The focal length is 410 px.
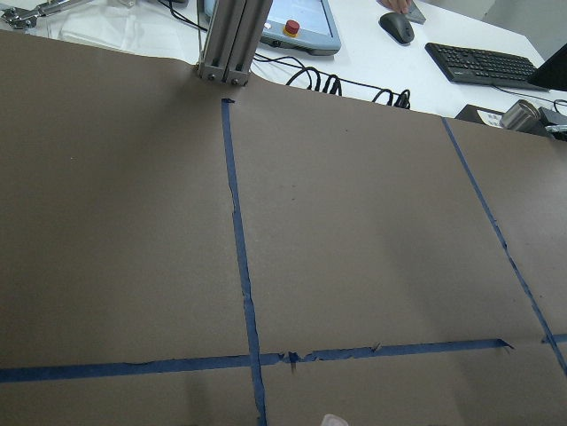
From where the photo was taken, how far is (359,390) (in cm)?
39.0

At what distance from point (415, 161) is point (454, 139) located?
0.129 meters

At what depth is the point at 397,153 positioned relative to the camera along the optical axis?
622mm

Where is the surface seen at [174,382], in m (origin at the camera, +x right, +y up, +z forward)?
(-0.090, -0.137, 0.336)

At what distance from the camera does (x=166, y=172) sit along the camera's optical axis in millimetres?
451

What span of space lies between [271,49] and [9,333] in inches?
27.49

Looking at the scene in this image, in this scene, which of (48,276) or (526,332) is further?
(526,332)

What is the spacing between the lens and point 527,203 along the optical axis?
67.4cm

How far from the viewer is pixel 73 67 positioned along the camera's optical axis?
48.7cm

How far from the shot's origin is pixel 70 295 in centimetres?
34.5

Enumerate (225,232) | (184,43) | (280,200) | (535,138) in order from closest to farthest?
1. (225,232)
2. (280,200)
3. (184,43)
4. (535,138)

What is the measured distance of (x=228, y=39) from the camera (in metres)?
0.511

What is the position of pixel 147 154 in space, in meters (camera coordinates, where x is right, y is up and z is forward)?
(-0.150, 0.067, 0.455)

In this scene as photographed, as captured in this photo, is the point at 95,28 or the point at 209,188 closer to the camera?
the point at 209,188

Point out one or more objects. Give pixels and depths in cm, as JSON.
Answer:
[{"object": "aluminium post", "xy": [233, 40], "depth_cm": 51.4}, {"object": "keyboard", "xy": [482, 64], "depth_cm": 113.0}]

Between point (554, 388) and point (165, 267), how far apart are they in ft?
1.511

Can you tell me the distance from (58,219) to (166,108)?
19.4 centimetres

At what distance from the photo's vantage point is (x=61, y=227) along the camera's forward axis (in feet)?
1.230
